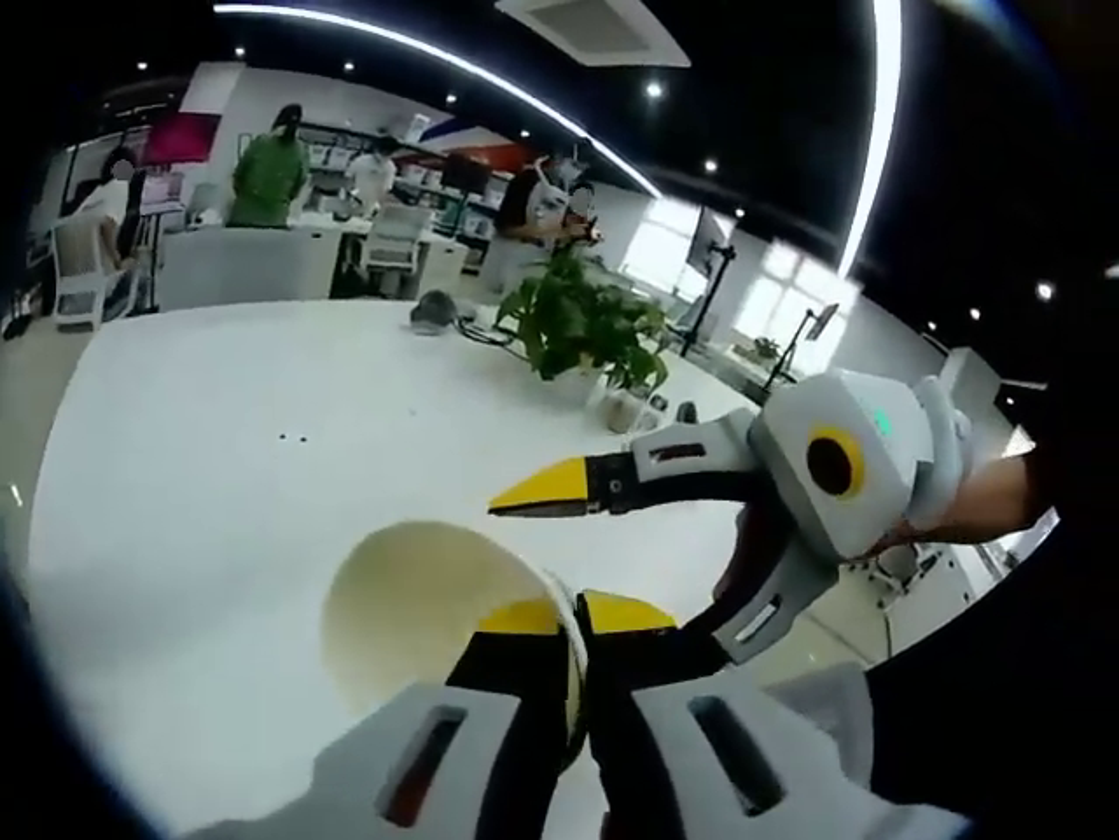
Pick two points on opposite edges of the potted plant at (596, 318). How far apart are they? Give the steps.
True span: about 22.4 cm
Opposite edges: (563, 373), (616, 288)
Span in pixels = sqrt((616 - 563)^2 + (373 - 288)^2) = 100 px
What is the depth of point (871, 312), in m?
3.950
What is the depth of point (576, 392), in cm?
85.9
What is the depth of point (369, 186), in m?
2.795
